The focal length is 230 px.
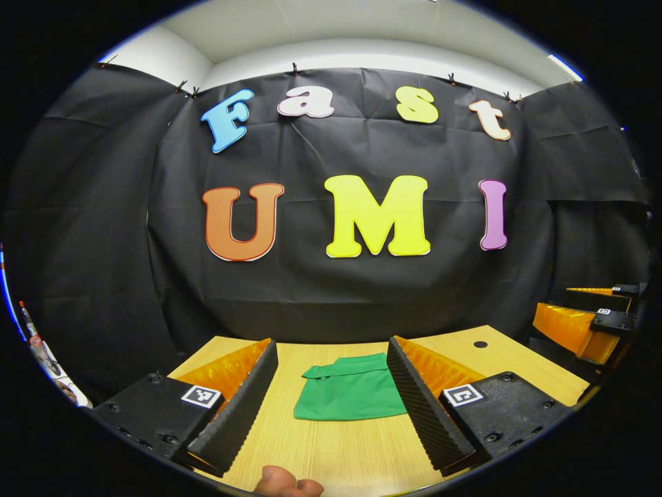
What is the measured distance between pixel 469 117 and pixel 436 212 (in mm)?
556

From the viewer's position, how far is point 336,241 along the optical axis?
2.273 feet

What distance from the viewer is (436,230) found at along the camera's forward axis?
679mm

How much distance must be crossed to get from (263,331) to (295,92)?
1122 mm

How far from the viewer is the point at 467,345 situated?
1.853 feet

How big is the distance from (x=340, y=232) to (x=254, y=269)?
31.4cm

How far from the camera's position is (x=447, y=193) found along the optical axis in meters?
0.671

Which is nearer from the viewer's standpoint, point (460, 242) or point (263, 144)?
point (460, 242)

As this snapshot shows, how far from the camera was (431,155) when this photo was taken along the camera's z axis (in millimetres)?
677

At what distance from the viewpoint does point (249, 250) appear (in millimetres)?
702

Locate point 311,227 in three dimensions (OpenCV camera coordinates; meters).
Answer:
(-0.063, -0.077, 0.703)

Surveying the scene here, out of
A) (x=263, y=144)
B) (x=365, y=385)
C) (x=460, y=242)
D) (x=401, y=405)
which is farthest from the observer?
(x=263, y=144)

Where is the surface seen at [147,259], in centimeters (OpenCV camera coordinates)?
(-69.2, 4.1, 62.0)

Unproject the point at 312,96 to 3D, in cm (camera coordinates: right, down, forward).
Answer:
(-8.5, -74.4, 73.9)

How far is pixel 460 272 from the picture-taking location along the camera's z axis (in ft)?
2.195

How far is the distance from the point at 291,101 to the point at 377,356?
1.137m

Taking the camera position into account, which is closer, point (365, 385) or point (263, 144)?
point (365, 385)

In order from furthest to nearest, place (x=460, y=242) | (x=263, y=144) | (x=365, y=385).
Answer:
(x=263, y=144) > (x=460, y=242) > (x=365, y=385)

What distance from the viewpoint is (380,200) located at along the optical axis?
2.300ft

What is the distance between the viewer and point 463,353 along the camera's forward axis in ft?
1.720

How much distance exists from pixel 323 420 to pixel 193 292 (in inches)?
25.32

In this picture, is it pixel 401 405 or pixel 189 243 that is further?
pixel 189 243

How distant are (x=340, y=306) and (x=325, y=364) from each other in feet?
0.712
